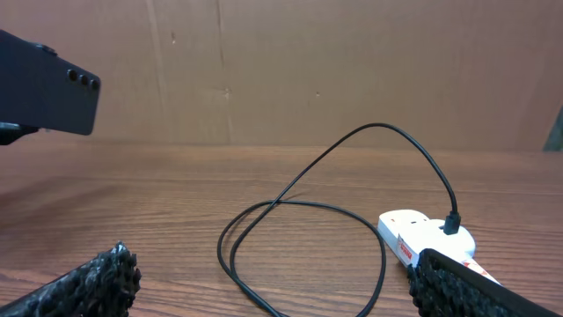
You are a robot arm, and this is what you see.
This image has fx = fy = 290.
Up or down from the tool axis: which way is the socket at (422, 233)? down
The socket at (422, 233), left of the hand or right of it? right
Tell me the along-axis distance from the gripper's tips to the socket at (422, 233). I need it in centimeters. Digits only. 16.3
